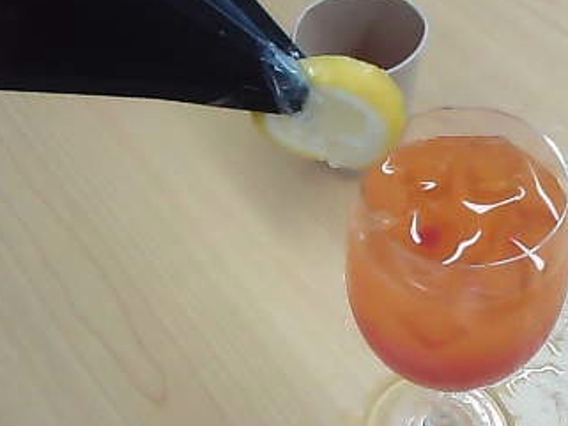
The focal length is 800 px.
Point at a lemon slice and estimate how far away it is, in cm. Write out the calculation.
Pixel: (351, 119)
Edges: (314, 158), (353, 59)
Apparent size = sqrt((353 - 314)^2 + (158 - 59)^2) = 106 px
Physical size: about 3.1 cm
Depth = focal length * physical size / apparent size = 800 * 3.1 / 106 = 23.4 cm
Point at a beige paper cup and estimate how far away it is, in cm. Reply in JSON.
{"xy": [370, 23], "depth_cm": 47.6}
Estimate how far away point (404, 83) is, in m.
0.446
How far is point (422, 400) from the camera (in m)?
0.420
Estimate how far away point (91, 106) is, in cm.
55.5
